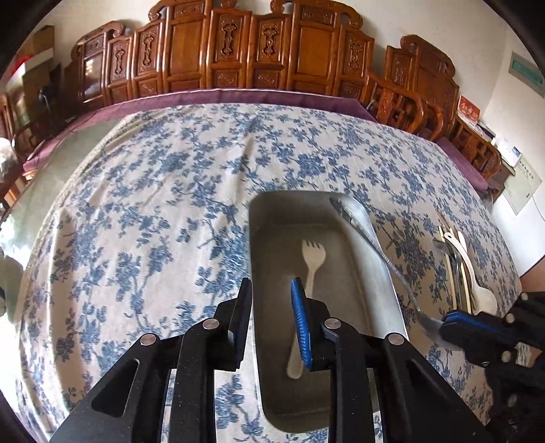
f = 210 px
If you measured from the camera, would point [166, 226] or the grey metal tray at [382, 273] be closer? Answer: The grey metal tray at [382, 273].
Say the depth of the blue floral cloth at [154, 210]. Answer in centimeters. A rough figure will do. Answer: 24 cm.
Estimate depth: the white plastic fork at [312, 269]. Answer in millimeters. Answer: 217 mm.
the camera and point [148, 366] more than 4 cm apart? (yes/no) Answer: Yes.
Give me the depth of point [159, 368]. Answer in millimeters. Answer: 58 mm.
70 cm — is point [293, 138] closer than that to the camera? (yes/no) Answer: Yes.
